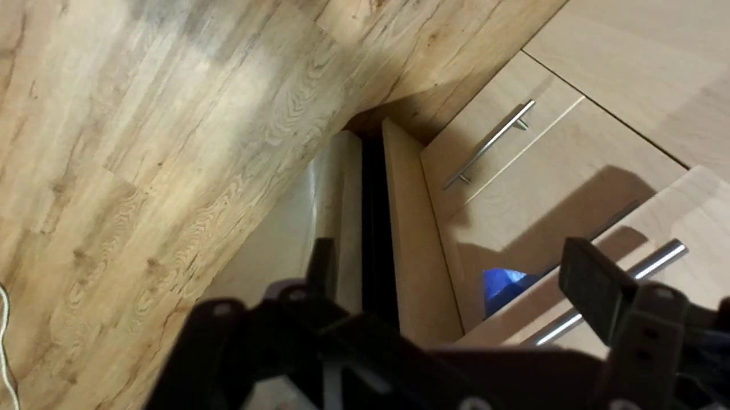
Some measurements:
Of point (461, 30) and point (601, 355), the more remote from the camera is point (461, 30).
The distance between the lens and point (516, 196) is 58.4 centimetres.
Measured from the camera, the farther of point (211, 346) and point (588, 141) is point (588, 141).
The distance from the camera to point (338, 85) is 95.8 centimetres.
The Euclidean distance from point (338, 85) to point (461, 30) measures 29.3 centimetres.
In camera coordinates, point (166, 34) has a depth of 89.2 centimetres.
Point (601, 355) and point (166, 34) sit about 96.5 centimetres from each other.
